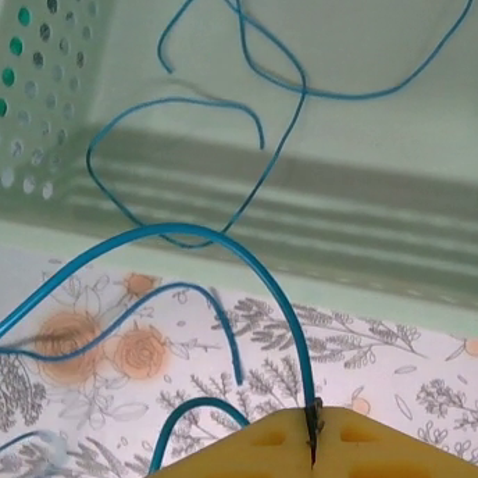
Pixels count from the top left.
Is the pale green basket at 425,206 neither right of the centre nor in the exact middle of the photo? Return JSON.
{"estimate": "no"}
If the pale green basket at 425,206 were nudged away from the picture's centre line, which way would it travel, right or left? Return JSON.
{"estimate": "right"}
